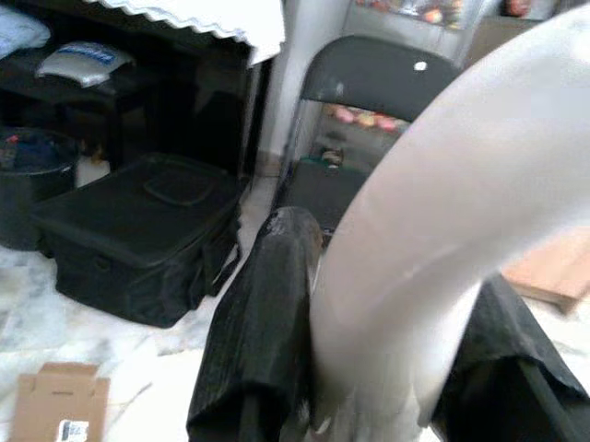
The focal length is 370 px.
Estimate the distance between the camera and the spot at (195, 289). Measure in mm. 946
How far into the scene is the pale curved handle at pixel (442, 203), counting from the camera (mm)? 60
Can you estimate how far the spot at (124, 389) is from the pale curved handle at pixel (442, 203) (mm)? 911
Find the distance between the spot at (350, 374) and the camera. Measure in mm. 58
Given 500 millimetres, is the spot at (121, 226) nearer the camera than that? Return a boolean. false
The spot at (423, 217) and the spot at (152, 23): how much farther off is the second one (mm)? 891
